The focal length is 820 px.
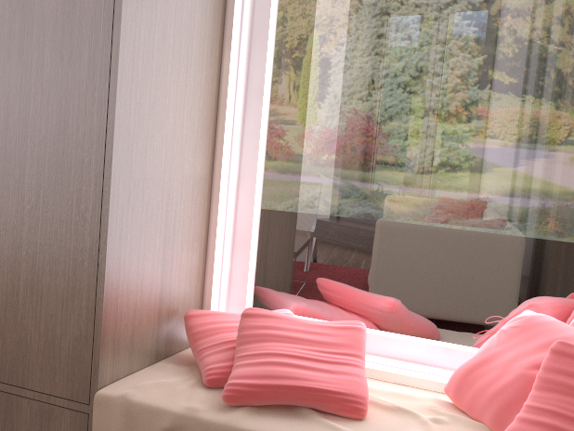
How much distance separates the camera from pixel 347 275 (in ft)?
8.71

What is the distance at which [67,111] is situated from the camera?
2146mm

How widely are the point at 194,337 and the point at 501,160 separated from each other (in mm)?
1047

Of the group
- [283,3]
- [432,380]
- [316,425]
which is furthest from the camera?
[283,3]

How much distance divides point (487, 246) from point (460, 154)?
29cm

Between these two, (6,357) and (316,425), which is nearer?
(316,425)

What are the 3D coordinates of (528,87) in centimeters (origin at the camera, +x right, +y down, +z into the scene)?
(69, -37, 242)

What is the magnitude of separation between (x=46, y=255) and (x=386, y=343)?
108 cm

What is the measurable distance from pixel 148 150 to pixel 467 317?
1.08 meters

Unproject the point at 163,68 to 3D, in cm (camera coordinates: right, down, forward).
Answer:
(-35, -41, 230)

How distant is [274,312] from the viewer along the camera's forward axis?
7.93ft

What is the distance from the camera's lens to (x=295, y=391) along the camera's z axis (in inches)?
83.5

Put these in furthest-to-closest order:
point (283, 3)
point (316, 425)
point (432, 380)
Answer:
point (283, 3)
point (432, 380)
point (316, 425)

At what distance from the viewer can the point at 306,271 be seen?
107 inches

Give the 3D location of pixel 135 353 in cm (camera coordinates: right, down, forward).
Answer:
(-43, 40, 234)

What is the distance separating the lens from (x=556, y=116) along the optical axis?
7.88 feet

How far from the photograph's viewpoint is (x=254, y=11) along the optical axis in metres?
2.69

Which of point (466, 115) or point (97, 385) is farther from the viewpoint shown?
point (466, 115)

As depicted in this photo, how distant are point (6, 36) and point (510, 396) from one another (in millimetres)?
1622

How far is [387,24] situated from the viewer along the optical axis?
101 inches

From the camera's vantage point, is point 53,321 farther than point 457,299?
No

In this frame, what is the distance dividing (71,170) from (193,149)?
18.6 inches

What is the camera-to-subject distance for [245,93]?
2.72m
